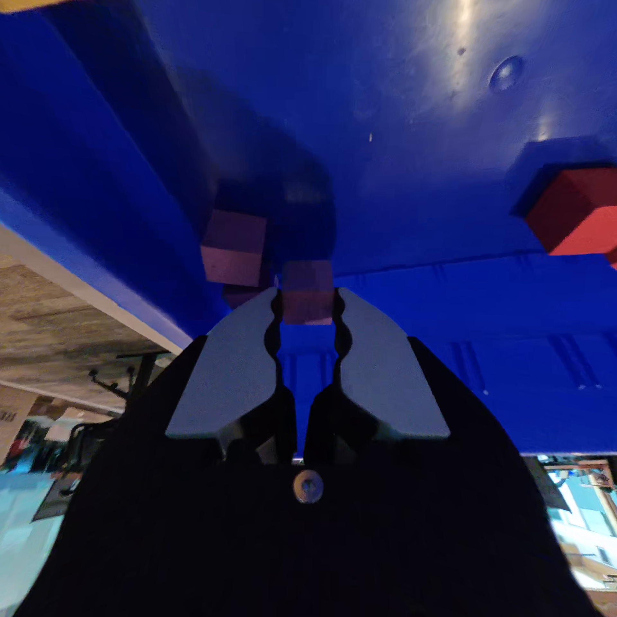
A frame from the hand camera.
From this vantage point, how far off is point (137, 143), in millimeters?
99 mm
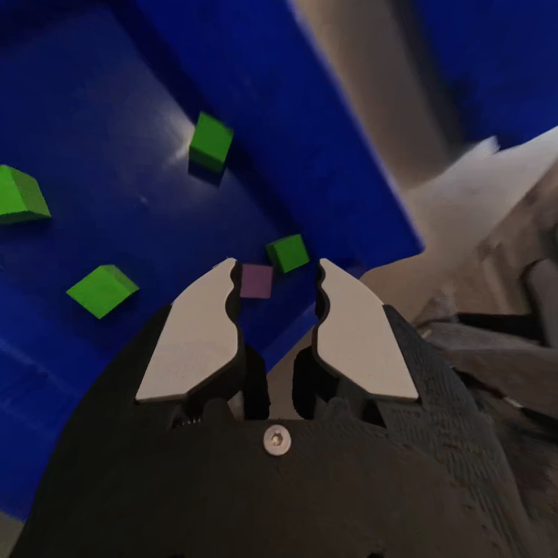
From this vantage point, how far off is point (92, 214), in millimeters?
165 mm
